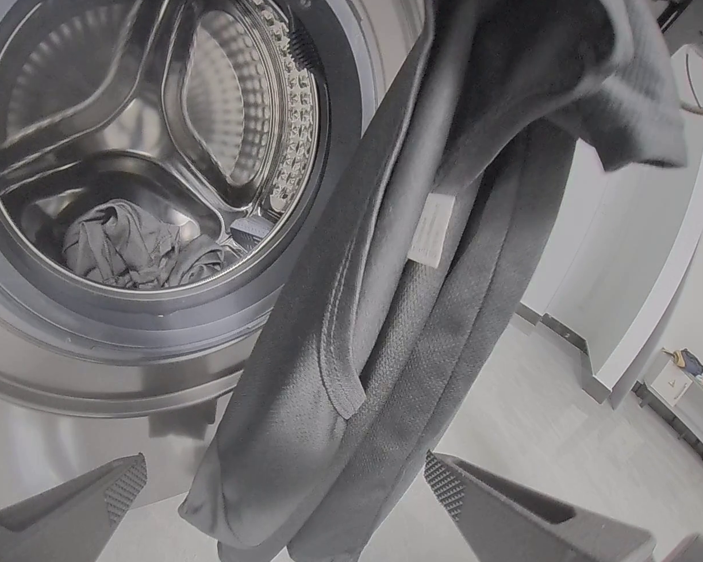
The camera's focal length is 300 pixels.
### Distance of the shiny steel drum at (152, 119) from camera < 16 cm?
no

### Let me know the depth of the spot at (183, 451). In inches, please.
11 in

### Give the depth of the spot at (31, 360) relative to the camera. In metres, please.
0.13 m

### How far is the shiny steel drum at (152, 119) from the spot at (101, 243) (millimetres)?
213 mm

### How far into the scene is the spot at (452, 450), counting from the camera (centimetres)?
69 cm

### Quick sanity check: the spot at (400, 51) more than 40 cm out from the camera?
no

